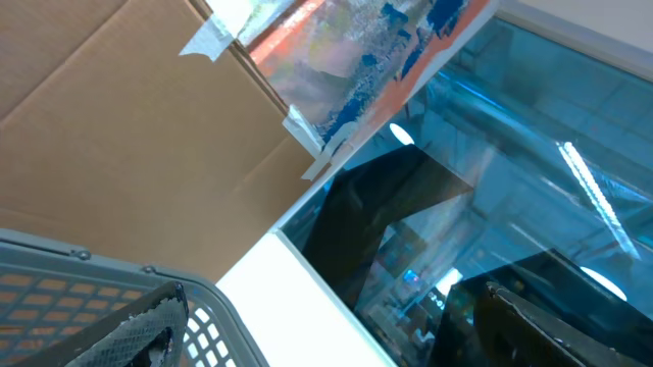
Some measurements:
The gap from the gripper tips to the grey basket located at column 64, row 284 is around 438 mm.
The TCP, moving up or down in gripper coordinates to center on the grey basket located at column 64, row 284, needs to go 207 mm down.
